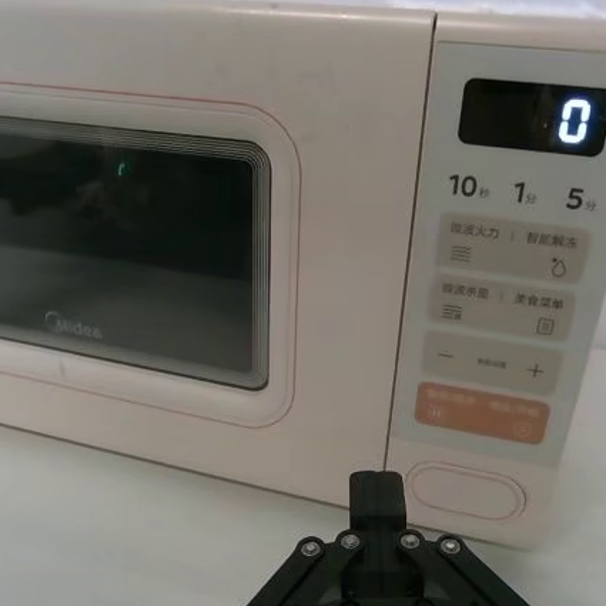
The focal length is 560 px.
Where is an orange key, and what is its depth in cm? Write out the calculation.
Location: (481, 415)
Edge pixels: (417, 400), (544, 424)
Span in the image = sqrt((544 - 417)^2 + (424 - 400)^2) = 129 px
Physical span ≈ 5.7 cm
Depth = focal length * physical span / span in the image = 560 * 5.7 / 129 = 24.7 cm
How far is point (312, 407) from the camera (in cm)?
27.8
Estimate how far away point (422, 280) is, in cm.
23.9
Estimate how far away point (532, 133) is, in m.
0.207
